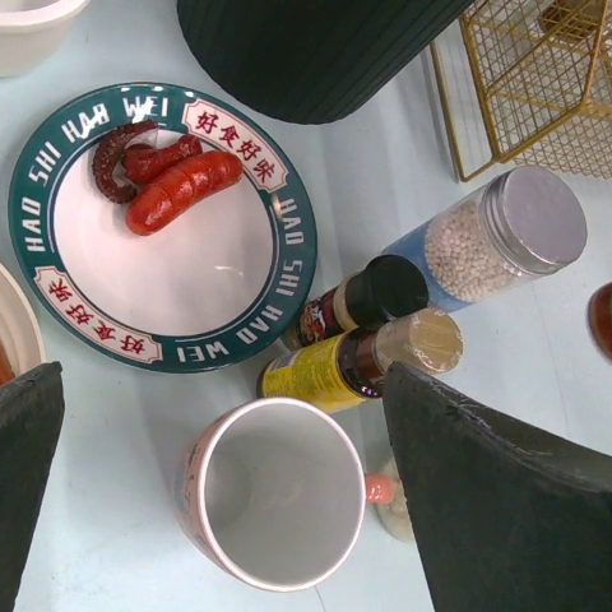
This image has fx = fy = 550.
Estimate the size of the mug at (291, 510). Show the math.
True size ≈ 8.4 cm
Opposite edges: (208, 427), (342, 560)
Size in pixels = √((342 − 208)² + (560 − 427)²) = 189 px
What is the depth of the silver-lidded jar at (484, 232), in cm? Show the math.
True size ≈ 5.3 cm
Opposite edges: (463, 199), (516, 283)
Size in pixels = √((516 − 463)² + (283 − 199)²) = 99 px
Depth = focal length × true size ÷ size in pixels = 550 × 5.3 ÷ 99 = 29.4 cm
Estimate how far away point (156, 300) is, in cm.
34.8
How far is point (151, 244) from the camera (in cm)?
35.8
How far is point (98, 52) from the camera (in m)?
0.393
